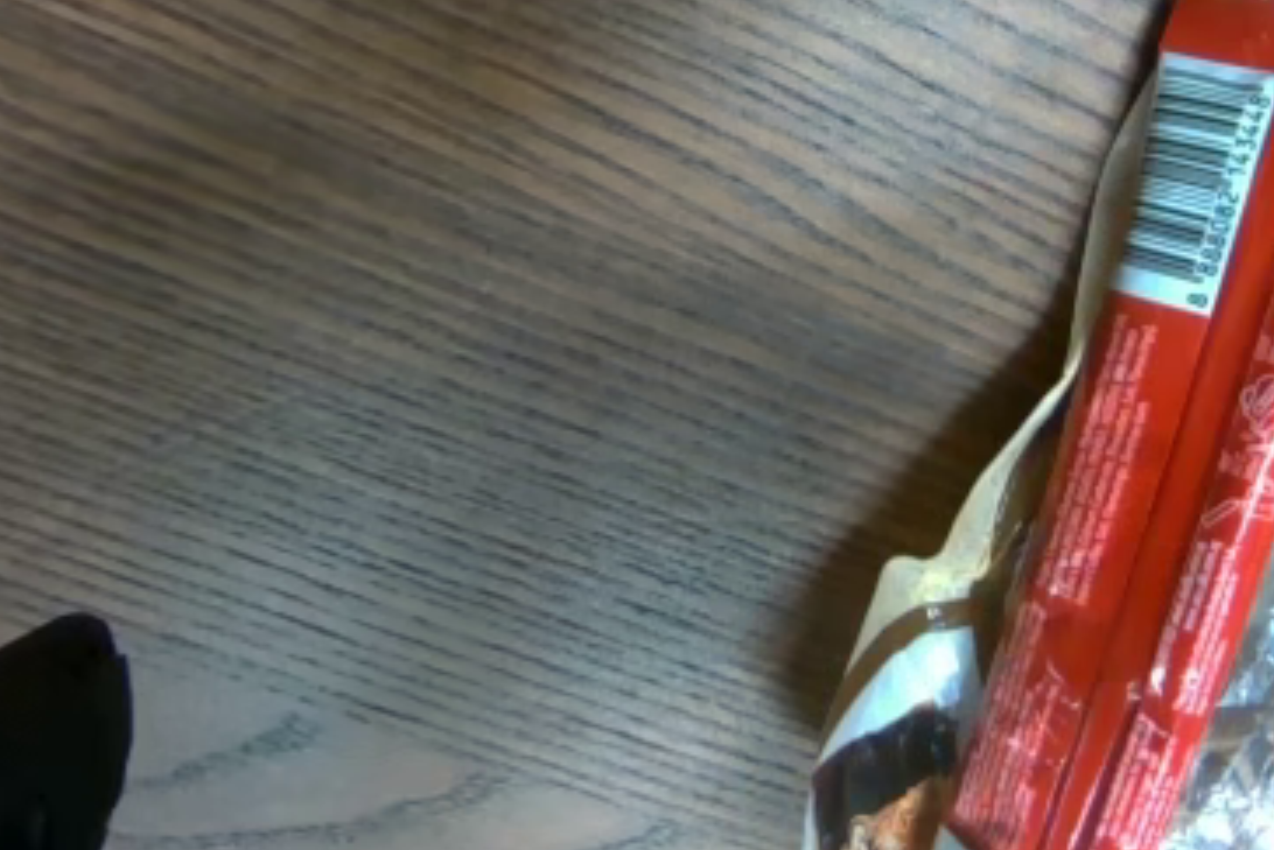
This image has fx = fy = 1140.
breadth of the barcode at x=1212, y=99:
1.3 centimetres
